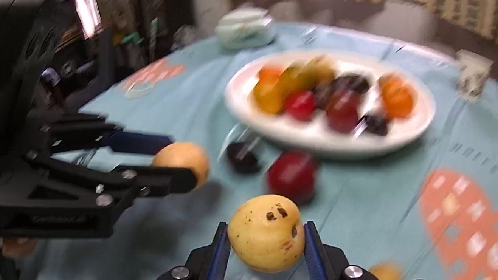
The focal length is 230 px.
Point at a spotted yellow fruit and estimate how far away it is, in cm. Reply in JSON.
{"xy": [266, 239], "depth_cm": 9.8}
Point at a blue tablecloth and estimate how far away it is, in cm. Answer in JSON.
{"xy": [366, 195], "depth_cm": 17.8}
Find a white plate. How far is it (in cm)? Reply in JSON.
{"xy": [415, 133], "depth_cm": 17.8}
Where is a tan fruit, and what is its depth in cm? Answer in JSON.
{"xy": [188, 157], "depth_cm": 15.1}
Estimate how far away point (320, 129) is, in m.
0.24
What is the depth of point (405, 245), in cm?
14.3
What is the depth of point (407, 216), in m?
0.16
